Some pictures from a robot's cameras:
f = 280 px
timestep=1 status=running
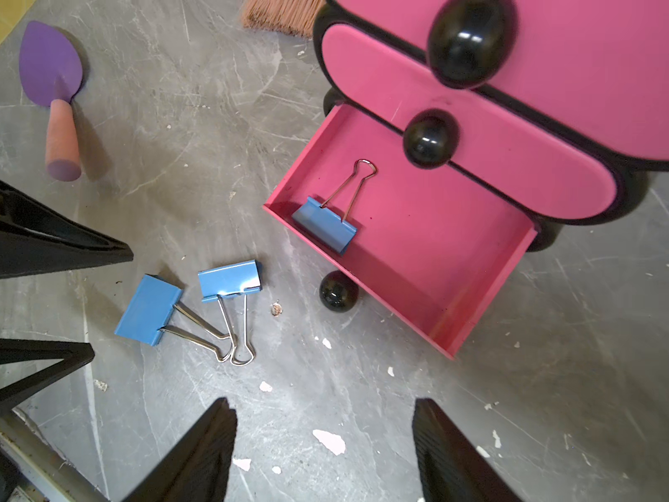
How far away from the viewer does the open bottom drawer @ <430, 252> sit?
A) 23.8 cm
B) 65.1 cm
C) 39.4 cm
A) 23.8 cm

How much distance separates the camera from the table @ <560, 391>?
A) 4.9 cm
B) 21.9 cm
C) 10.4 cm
B) 21.9 cm

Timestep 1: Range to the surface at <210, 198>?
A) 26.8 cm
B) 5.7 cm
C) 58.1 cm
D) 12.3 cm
A) 26.8 cm

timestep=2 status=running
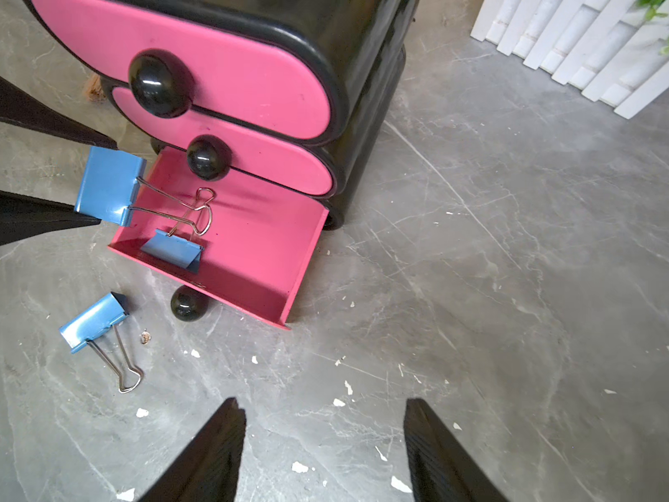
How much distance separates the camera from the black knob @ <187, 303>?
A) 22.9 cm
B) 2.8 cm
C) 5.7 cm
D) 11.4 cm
A) 22.9 cm

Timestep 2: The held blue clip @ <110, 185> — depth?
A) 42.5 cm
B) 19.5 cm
B) 19.5 cm

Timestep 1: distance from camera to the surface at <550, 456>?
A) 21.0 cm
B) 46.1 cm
A) 21.0 cm

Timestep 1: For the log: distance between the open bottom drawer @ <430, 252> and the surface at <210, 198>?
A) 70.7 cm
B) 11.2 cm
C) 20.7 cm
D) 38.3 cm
C) 20.7 cm

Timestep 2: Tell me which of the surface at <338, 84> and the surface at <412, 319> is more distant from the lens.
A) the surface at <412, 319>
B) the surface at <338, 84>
A) the surface at <412, 319>

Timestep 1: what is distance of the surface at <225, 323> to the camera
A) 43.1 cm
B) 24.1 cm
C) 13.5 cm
B) 24.1 cm

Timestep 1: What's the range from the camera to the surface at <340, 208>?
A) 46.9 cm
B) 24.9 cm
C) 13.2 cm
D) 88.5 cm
B) 24.9 cm

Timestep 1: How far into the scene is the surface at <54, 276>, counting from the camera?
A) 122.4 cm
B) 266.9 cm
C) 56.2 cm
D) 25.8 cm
D) 25.8 cm

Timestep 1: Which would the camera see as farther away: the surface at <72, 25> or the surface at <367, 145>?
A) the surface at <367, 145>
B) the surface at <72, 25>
B) the surface at <72, 25>

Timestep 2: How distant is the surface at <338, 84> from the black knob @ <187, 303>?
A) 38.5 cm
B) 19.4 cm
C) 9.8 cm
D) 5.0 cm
B) 19.4 cm

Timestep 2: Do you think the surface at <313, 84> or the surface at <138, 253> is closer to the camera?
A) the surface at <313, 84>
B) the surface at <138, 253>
A) the surface at <313, 84>

